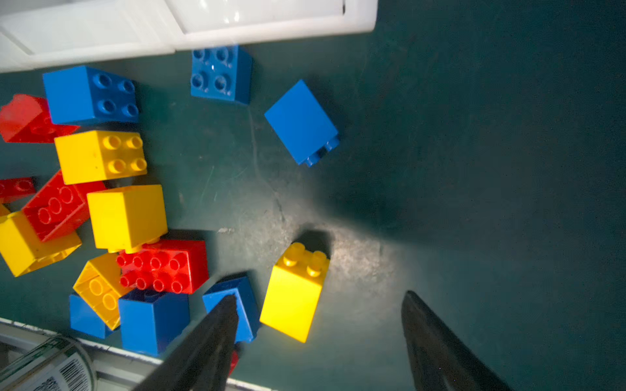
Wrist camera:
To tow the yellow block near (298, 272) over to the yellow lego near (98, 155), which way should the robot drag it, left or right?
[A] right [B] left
[B]
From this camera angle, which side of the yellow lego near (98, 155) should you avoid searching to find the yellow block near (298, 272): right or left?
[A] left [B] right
[A]
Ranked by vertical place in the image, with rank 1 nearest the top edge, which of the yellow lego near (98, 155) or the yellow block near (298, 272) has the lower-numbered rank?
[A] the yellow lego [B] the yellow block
[A]
